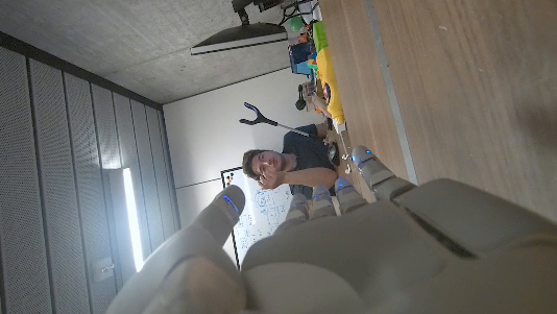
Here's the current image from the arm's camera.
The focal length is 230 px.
[request] What's the spatial distance between the spot at pixel <104, 212> and the vertical strip lamp at <129, 218> in centimeters? Round it.
[reply] 17 cm
[request] For the spot at pixel <449, 149> and the spot at pixel <61, 162>, which is farther from the camera?
[reply] the spot at pixel <61, 162>
[request] Guess how far the vertical strip lamp at <129, 218> is from the lens. Answer in centimeters. Round it.
[reply] 164 cm
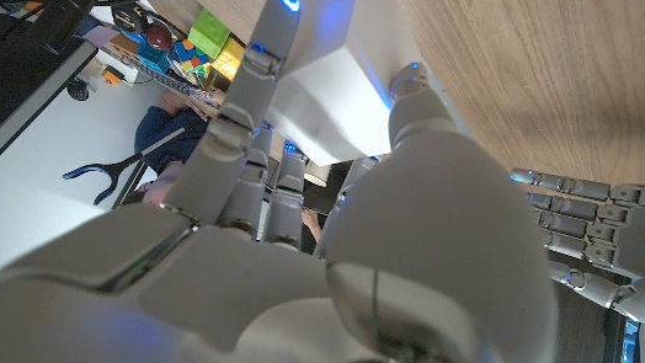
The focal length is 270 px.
[request] What's the spatial distance between the spot at pixel <496, 25> and the spot at pixel <86, 75> in centimeters? Round it.
[reply] 210 cm
[request] For the spot at pixel <640, 38> and the spot at pixel <86, 75>, which is farther from the camera?
[reply] the spot at pixel <86, 75>
[request] Guess how far the spot at pixel <496, 25> is from the lens. Answer in centimeters. Round it.
[reply] 25 cm
